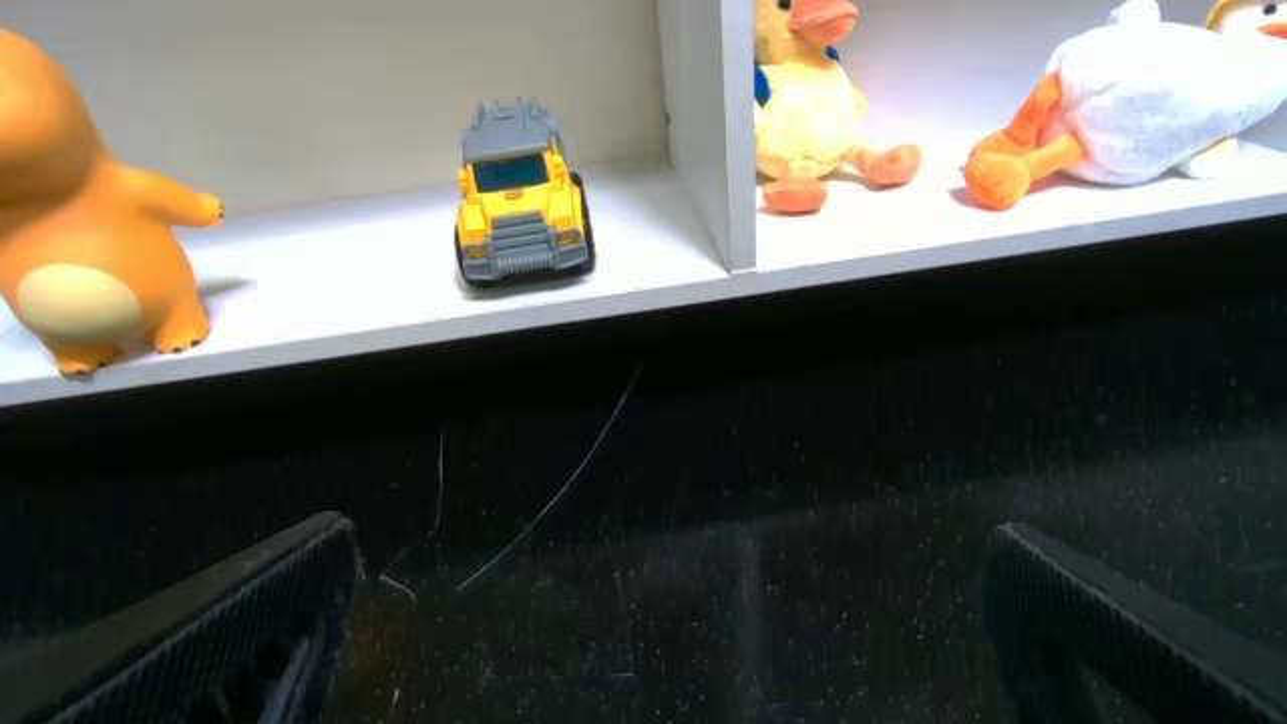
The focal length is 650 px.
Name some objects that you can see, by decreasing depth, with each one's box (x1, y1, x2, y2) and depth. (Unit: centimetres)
yellow plush duck: [754, 0, 921, 213], 34.8 cm
white plush duck: [965, 0, 1287, 209], 30.3 cm
yellow toy truck: [454, 99, 595, 288], 28.7 cm
orange dinosaur figurine: [0, 30, 223, 376], 26.4 cm

